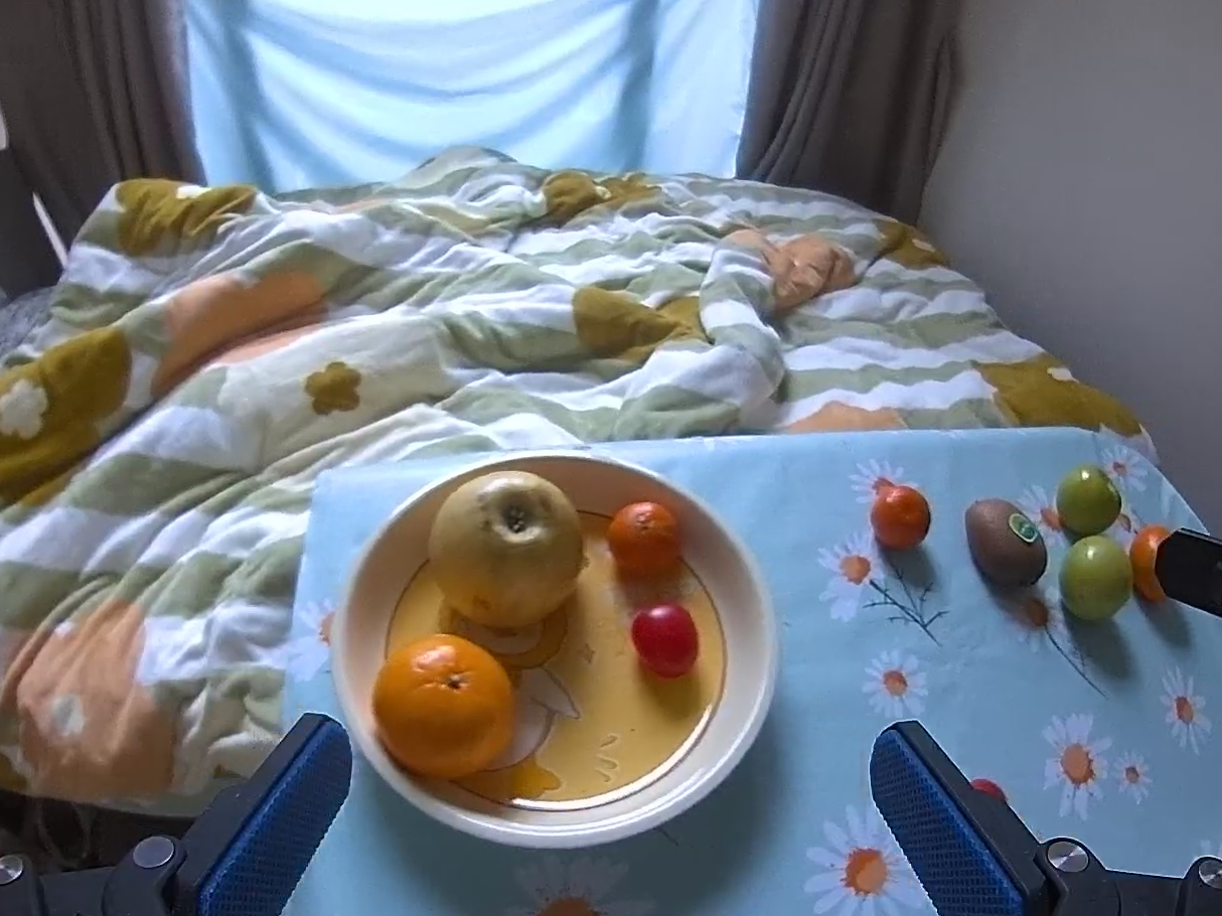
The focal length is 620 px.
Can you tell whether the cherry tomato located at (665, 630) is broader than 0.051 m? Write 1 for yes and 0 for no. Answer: 0
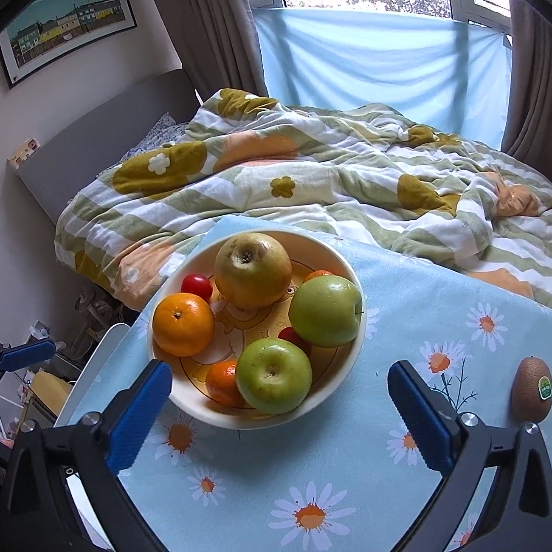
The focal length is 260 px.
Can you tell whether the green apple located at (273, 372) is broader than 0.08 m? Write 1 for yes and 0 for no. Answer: 0
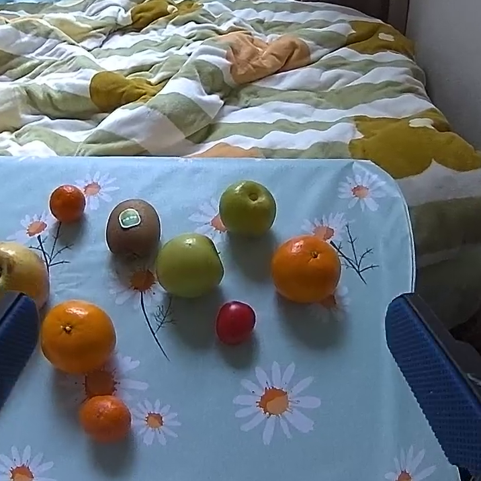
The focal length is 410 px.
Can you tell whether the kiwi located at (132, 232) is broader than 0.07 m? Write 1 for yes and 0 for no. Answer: 0
